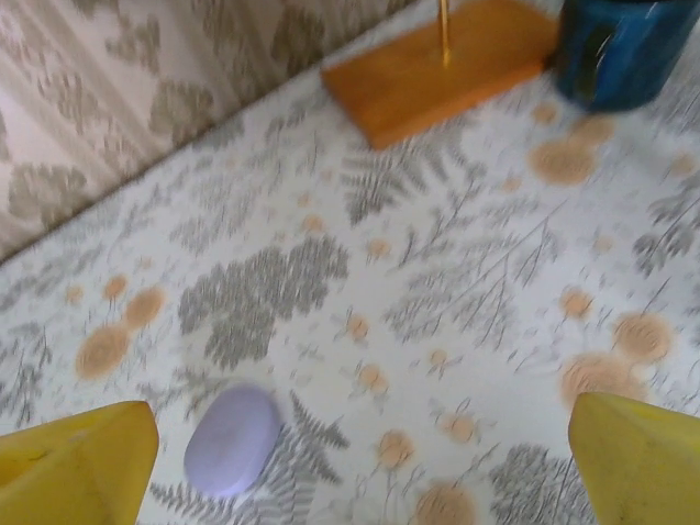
Question: The lilac case located at [232, 442] to the point at [211, 417], how far, in m?
Answer: 0.020 m

Question: The point at [341, 218] to the point at [574, 261], how far, in m?
Answer: 0.167 m

Question: The point at [250, 356] to the point at [575, 163], how far, in m?
Answer: 0.273 m

